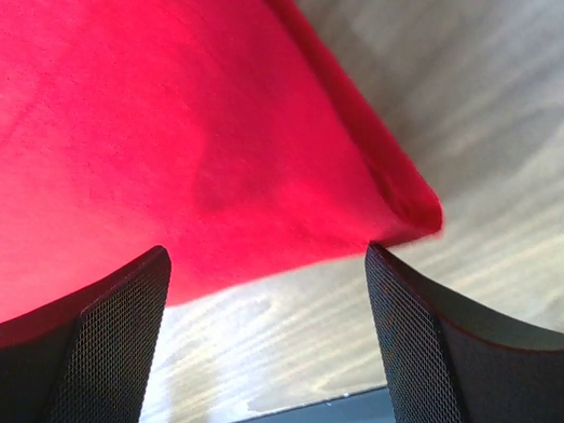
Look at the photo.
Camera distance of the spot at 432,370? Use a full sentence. The depth of the spot at 432,370 is 8.7 centimetres.
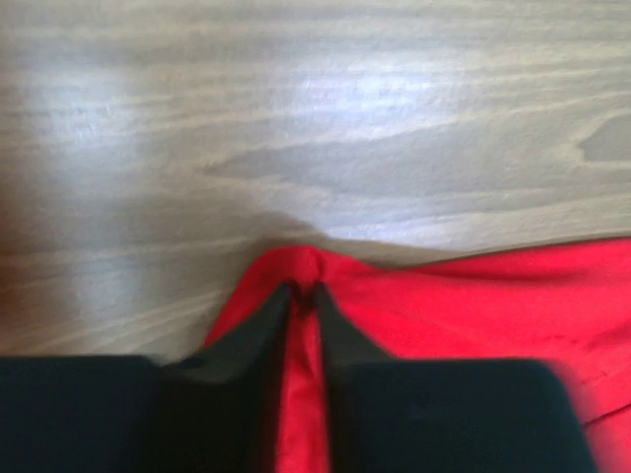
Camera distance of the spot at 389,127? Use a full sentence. The depth of the spot at 389,127 is 16.2 centimetres.
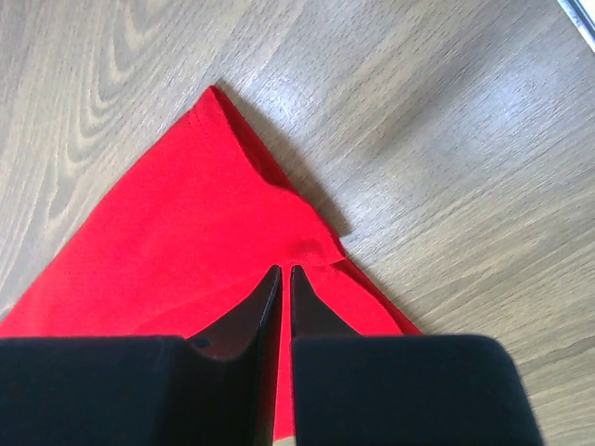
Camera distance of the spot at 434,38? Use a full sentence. The depth of the spot at 434,38 is 14.6 centimetres.
